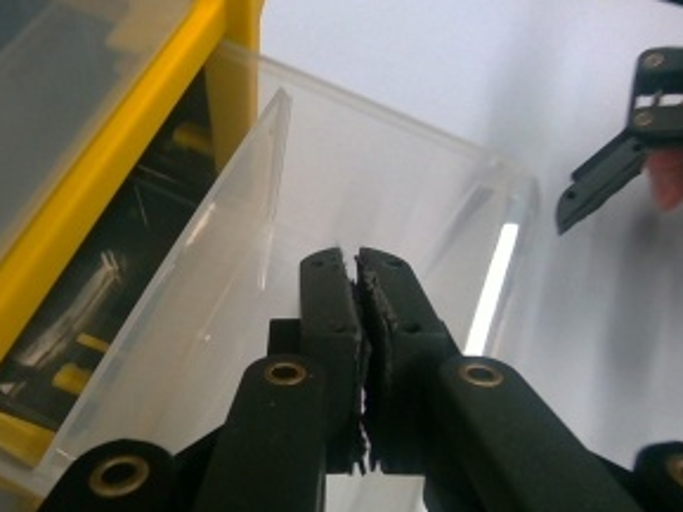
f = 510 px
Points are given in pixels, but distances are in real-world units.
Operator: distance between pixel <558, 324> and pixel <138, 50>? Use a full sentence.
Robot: The direct distance between pixel <558, 324> and pixel <138, 50> works out to 21.1cm.
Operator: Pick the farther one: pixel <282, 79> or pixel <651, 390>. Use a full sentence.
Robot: Between pixel <282, 79> and pixel <651, 390>, the object deeper in the scene is pixel <651, 390>.
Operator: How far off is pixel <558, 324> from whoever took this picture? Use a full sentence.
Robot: Measured from the camera, pixel <558, 324> is 24.4cm away.
